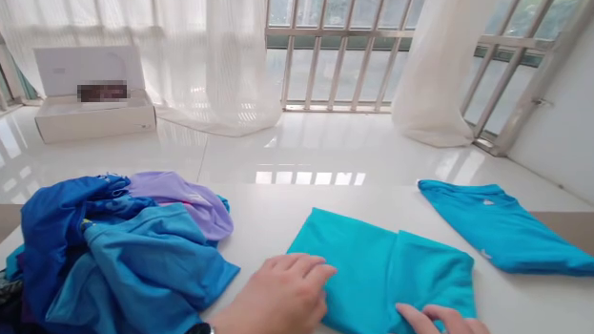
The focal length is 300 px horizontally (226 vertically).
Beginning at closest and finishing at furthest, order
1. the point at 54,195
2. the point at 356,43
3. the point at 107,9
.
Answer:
1. the point at 54,195
2. the point at 107,9
3. the point at 356,43

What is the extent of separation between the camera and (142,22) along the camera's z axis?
0.857 metres

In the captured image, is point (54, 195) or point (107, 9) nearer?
point (54, 195)

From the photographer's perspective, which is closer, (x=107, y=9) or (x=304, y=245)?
(x=304, y=245)

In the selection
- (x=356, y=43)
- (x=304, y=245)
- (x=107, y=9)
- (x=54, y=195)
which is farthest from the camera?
(x=356, y=43)

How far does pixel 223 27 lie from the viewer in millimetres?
871

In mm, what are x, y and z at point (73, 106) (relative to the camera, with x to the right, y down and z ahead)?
(-792, -270, 902)

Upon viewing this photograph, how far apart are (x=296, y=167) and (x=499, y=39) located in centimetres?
99.8

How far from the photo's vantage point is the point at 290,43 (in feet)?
3.365

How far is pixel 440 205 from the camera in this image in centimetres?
64.9

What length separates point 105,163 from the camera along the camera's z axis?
4.208 ft

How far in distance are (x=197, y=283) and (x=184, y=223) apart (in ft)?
0.297

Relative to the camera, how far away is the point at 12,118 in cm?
106.0

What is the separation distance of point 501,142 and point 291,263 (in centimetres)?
92.0

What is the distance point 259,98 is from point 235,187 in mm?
701

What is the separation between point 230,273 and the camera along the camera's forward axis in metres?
0.452

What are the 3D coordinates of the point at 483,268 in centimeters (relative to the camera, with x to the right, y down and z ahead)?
(26.2, 18.3, 54.1)

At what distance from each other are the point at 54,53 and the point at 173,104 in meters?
0.464

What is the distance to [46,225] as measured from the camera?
0.297 m

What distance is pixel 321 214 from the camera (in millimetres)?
561

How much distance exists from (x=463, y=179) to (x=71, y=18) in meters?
1.563

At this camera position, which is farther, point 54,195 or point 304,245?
point 304,245

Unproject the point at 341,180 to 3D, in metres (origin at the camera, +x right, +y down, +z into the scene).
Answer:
(0.213, 0.079, 1.617)
